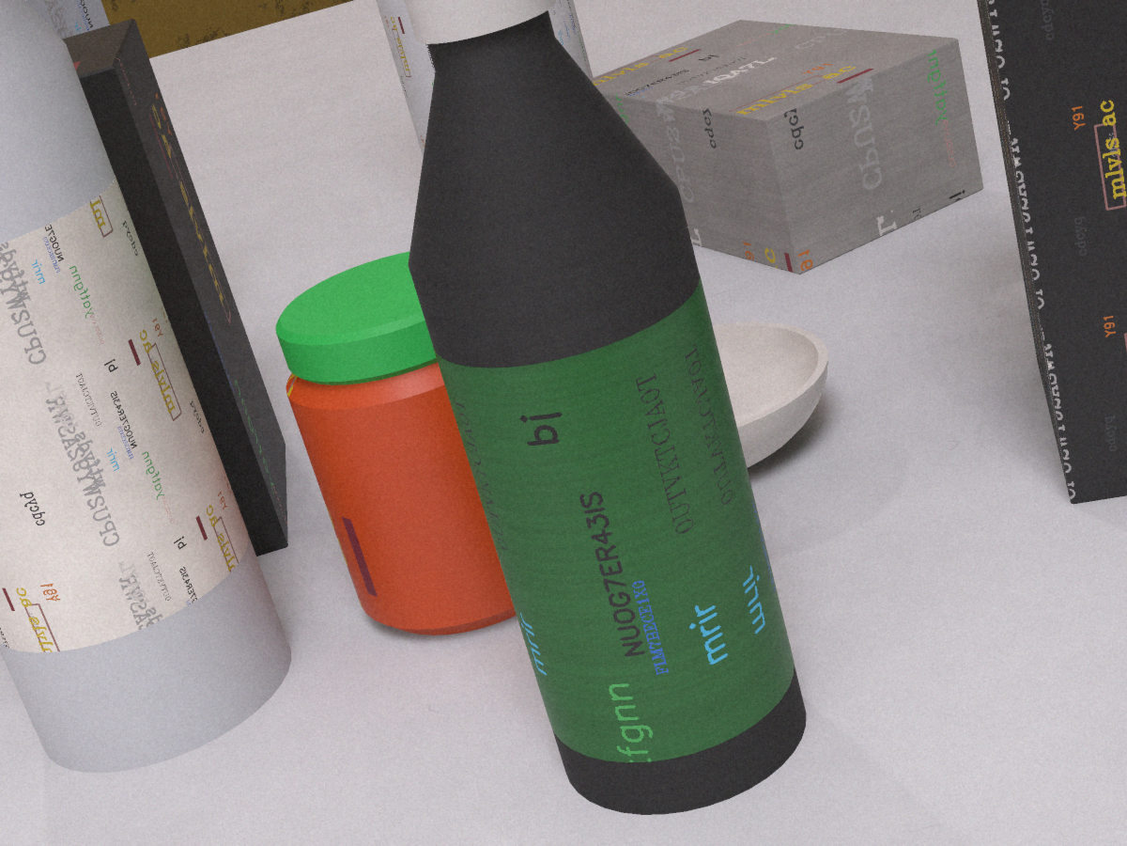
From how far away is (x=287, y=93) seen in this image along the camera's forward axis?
4.312ft

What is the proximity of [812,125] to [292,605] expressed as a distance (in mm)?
282

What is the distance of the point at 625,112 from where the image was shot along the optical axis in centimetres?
77.9

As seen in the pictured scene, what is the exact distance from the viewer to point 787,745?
16.69 inches

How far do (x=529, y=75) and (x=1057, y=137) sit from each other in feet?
0.516

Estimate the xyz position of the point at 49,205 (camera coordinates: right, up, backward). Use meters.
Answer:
(-0.127, 0.054, -0.448)

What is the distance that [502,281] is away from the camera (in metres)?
0.366

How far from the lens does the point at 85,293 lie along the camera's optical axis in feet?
1.500

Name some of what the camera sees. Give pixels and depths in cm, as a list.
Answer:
- box (802,134): 69.4 cm

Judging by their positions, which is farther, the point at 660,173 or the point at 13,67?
the point at 13,67

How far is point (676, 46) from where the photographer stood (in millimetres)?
833

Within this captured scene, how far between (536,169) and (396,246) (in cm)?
53.2

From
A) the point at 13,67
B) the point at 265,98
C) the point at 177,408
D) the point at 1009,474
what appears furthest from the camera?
the point at 265,98

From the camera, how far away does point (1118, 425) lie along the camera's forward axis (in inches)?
19.04

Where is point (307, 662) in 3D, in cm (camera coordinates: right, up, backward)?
(-7.5, -7.0, -52.8)

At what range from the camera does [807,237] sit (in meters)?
0.707

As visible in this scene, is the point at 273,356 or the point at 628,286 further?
the point at 273,356

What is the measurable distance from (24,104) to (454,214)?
13.4 cm
